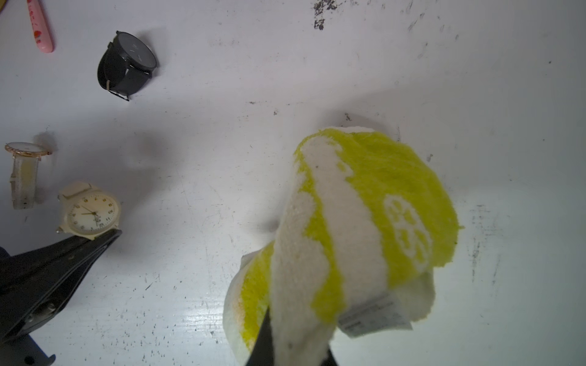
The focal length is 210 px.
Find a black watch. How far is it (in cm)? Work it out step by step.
Pixel: (127, 65)
Endpoints: (113, 93), (140, 40)
Span in the image = √((140 − 113)² + (93 − 40)²) = 59 px
True span ≈ 6.4 cm
Distance from the camera = focal length × true span / span in the image = 210 × 6.4 / 59 = 22.8 cm
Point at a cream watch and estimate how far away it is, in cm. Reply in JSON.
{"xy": [90, 209], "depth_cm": 14.8}
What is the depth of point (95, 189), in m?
0.150
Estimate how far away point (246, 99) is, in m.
0.231
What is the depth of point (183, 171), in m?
0.234
